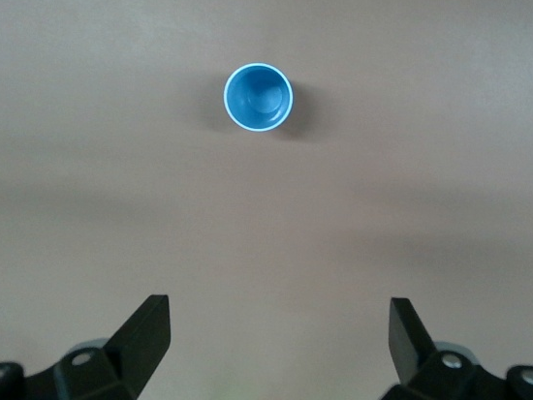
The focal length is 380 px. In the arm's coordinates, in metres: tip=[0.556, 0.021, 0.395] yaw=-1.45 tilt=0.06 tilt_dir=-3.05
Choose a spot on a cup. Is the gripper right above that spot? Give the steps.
Cup: at (257, 92)
Going straight down, the gripper lands at: (298, 161)
Error right in the image ≈ -0.056 m
Error up in the image ≈ 0.101 m
Image right, in the arm's axes = (cos(yaw), sin(yaw)) = (cos(-1.45), sin(-1.45)) = (0.121, -0.993)
Image up, in the arm's axes = (-sin(yaw), cos(yaw)) = (0.993, 0.121)
Move = error right × image right + error up × image up = -0.056 × (0.121, -0.993) + 0.101 × (0.993, 0.121) = (0.094, 0.068) m
Goal = tip + move = (0.556, 0.021) + (0.094, 0.068) = (0.650, 0.089) m
Distance to move = √(0.094² + 0.068²) = 0.116 m
Lined up (within 0.02 m)? 0.116 ≥ 0.02, so no
